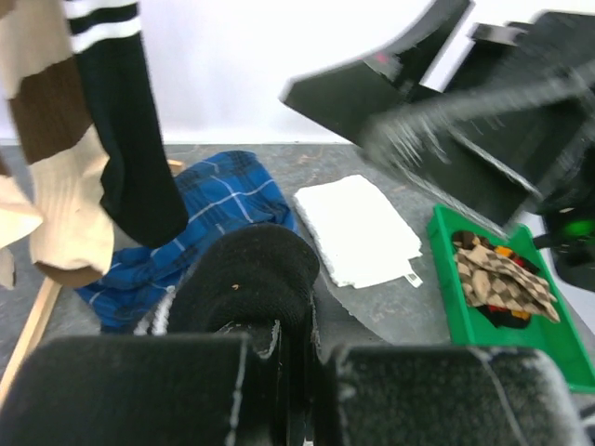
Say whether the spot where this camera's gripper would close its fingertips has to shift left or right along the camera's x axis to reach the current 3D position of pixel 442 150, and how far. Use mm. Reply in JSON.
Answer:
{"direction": "right", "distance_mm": 54}

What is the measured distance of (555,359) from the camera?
2.243 feet

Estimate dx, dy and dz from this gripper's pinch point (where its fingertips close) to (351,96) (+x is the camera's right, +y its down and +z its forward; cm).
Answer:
(2.8, -8.7, 4.5)

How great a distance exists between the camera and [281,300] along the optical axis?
0.098m

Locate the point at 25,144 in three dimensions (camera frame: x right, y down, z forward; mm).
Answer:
(-215, -62, 280)

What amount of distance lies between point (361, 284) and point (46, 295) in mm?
483

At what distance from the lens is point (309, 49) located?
723 millimetres

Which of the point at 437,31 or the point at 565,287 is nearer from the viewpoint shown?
the point at 437,31

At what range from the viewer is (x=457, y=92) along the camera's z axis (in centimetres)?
20.7

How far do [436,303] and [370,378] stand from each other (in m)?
0.725

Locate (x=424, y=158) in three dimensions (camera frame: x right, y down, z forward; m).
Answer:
(0.044, -0.024, 0.133)

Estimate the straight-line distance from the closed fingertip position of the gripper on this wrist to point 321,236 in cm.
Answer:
52.9

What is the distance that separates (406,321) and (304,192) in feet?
1.015

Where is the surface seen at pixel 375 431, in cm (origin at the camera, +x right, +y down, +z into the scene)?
(0.6, 1.7, 2.9)

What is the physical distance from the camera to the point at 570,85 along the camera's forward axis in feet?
0.442

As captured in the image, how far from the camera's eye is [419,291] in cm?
70.5

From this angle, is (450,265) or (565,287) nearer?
(450,265)

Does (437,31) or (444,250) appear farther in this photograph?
(444,250)

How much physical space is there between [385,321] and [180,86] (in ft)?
1.911

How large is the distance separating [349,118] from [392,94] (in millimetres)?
30

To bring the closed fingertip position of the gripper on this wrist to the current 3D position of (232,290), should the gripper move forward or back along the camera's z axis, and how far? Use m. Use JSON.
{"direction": "back", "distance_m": 0.050}

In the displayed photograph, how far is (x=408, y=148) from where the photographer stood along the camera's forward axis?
5.05 inches

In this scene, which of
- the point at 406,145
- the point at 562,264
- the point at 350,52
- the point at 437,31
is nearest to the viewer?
the point at 406,145

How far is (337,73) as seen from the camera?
0.186 m

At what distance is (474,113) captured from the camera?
5.20 inches

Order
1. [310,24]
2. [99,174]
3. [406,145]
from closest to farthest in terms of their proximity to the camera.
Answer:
[406,145], [99,174], [310,24]

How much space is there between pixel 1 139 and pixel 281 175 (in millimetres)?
523
